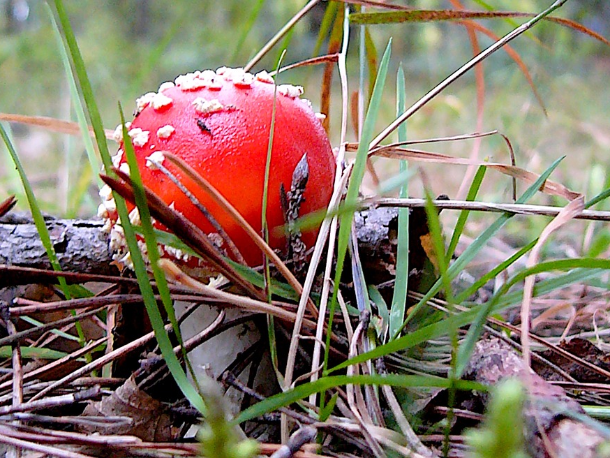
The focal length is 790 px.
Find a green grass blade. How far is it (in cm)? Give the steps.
Position in the image: (158, 276)
Endpoints: (120, 110), (200, 410)
Size in pixels = sqrt((200 - 120)^2 + (410 - 110)^2) = 310 px
Physical size: about 6.8 cm
Depth = focal length * physical size / size in pixels = 790 * 6.8 / 310 = 17.3 cm
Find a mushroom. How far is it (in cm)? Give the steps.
Position in the image: (236, 172)
Endpoints: (225, 67), (234, 413)
Size in pixels = sqrt((234 - 225)^2 + (413 - 67)^2) = 346 px
Physical size: about 8.9 cm
Depth = focal length * physical size / size in pixels = 790 * 8.9 / 346 = 20.3 cm
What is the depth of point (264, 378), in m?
0.219
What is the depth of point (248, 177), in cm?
19.8
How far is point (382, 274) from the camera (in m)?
0.232
